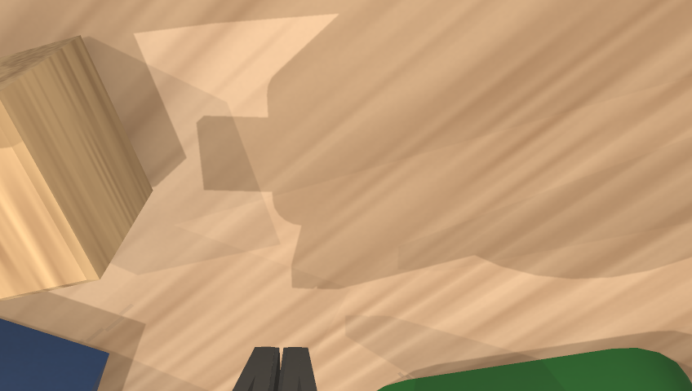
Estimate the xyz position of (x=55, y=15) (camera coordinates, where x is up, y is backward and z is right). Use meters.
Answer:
(0.028, -0.100, -0.044)

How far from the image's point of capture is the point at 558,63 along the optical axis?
0.101 m

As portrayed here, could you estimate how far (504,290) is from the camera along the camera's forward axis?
12.3 cm

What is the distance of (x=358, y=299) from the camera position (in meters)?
0.125

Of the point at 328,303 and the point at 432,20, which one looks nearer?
the point at 432,20

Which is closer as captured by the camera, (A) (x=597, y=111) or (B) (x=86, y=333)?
(A) (x=597, y=111)

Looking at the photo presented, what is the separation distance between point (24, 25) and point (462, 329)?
9.3cm

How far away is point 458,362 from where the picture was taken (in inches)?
5.19

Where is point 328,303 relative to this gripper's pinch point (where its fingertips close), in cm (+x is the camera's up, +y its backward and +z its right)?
(0.7, -1.7, 0.7)

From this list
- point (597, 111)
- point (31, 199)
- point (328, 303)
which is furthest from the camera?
point (328, 303)

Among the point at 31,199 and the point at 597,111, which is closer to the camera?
the point at 31,199

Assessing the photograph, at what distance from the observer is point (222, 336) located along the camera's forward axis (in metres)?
0.130

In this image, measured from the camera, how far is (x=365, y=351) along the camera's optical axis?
13.1cm

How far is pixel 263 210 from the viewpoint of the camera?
11.6 cm

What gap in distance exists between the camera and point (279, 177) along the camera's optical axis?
11.2 centimetres

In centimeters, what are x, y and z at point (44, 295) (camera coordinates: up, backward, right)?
(-2.0, -12.6, -5.8)

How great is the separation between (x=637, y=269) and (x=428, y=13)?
0.204 ft

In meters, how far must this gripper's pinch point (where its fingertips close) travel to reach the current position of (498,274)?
0.043

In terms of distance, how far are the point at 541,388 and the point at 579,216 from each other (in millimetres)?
35

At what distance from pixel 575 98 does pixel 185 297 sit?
7.9 centimetres

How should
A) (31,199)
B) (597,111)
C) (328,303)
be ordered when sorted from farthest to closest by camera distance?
(328,303), (597,111), (31,199)

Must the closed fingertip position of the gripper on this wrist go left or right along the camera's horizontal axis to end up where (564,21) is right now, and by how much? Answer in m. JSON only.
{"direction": "right", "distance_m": 0.044}

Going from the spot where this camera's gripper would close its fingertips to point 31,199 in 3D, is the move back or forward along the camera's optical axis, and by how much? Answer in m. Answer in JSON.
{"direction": "back", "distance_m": 0.026}

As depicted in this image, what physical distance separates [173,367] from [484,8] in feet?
0.304

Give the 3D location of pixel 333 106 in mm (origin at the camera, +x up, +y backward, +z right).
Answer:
(14, -106, -2)

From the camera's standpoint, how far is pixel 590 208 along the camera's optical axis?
11.4cm
